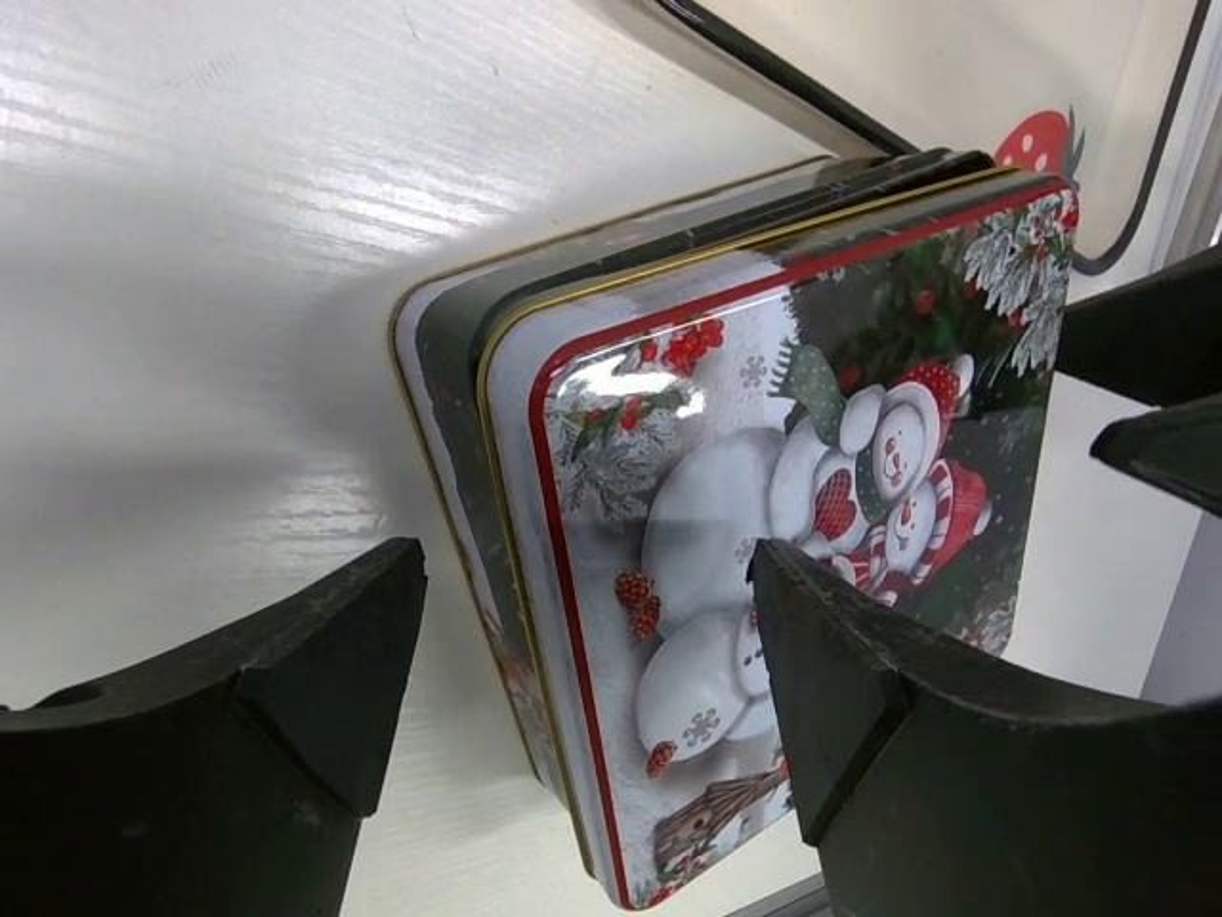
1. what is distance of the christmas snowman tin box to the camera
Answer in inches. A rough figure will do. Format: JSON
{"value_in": 6}
